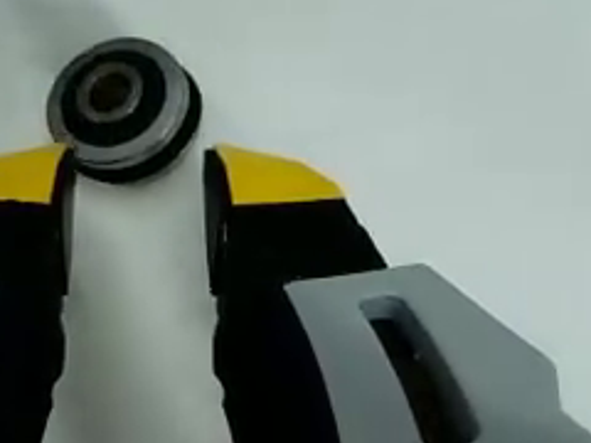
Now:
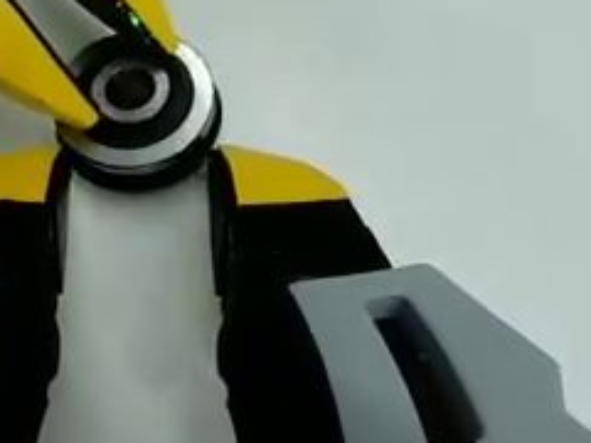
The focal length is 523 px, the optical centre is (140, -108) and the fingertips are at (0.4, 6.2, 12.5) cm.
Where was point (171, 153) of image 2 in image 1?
[151, 137]
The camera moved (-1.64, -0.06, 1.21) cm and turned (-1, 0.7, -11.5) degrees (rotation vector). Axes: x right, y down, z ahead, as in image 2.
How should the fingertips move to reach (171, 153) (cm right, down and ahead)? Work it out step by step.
Same point in image 1: (151, 137)
Lens distortion: too large to triangulate
Estimated depth ≈ 11.0 cm
Right of the camera ≈ 0.7 cm
Down from the camera ≈ 6.0 cm
From the fingertips = (right, down, depth) - fingertips = (0.7, 6.0, 11.0) - (0.4, 6.2, 12.5) = (0.3, -0.2, -1.5) cm
Between the fingers? yes
